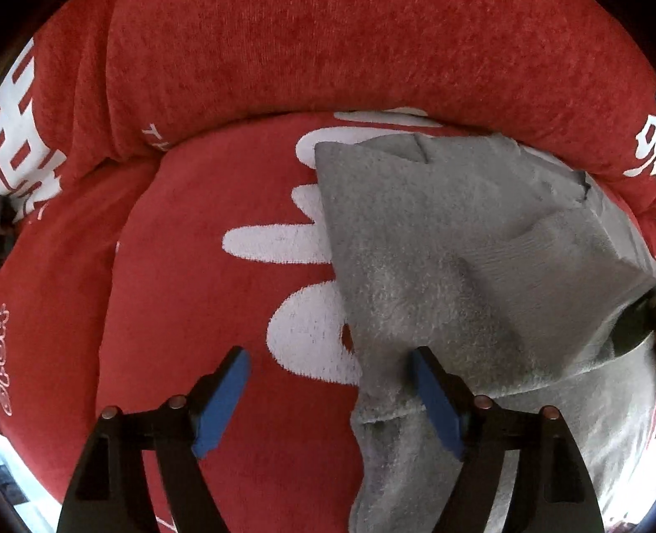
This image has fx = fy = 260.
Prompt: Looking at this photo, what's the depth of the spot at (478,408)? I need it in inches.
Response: 2.5 inches

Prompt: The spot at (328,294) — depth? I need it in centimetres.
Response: 14.7 centimetres

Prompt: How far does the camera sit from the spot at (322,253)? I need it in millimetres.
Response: 158 millimetres

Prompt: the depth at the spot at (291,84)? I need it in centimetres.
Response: 16.9 centimetres

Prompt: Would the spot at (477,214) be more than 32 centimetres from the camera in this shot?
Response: no

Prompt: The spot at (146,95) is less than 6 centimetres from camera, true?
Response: no

